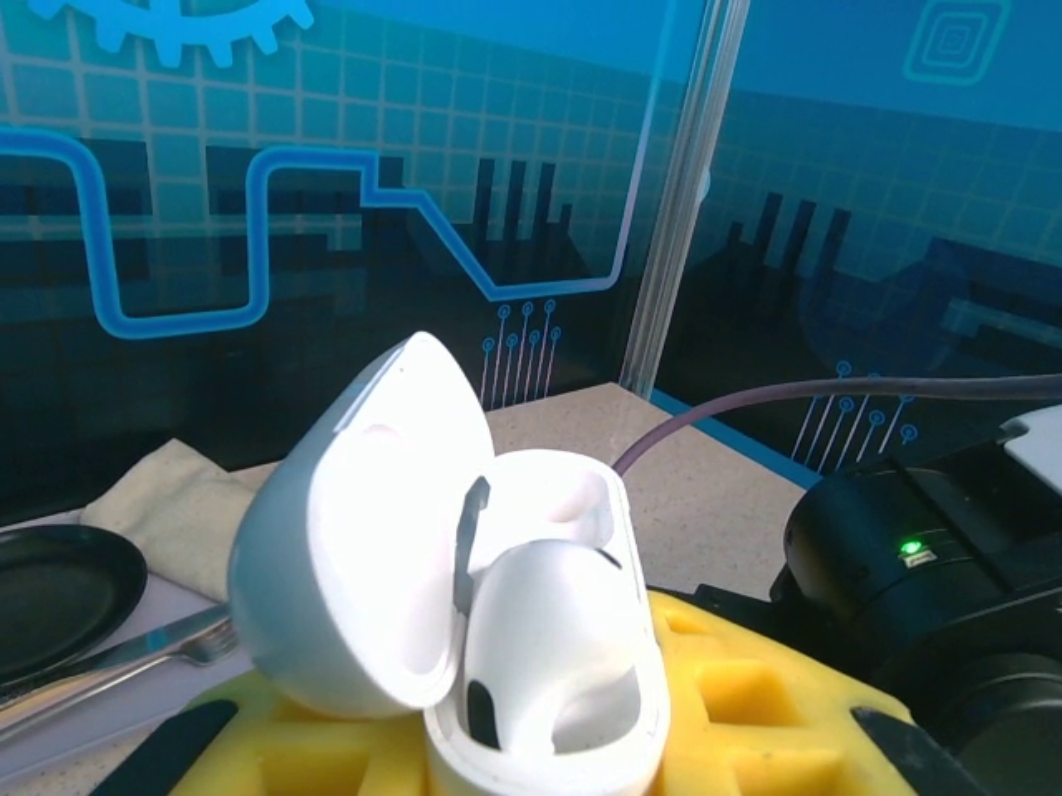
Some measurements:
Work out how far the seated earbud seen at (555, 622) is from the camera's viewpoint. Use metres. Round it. ~0.06 metres
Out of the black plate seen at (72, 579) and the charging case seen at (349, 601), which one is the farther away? the black plate
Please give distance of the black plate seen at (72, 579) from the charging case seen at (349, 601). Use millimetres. ~506 millimetres
